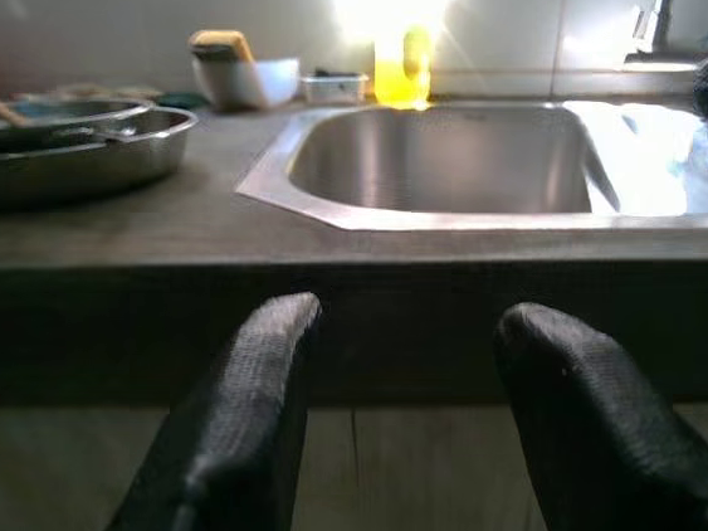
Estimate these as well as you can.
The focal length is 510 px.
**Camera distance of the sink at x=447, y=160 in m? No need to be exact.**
0.69 m

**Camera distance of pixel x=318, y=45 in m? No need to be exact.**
0.71 m

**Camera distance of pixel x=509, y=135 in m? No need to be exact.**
0.68 m

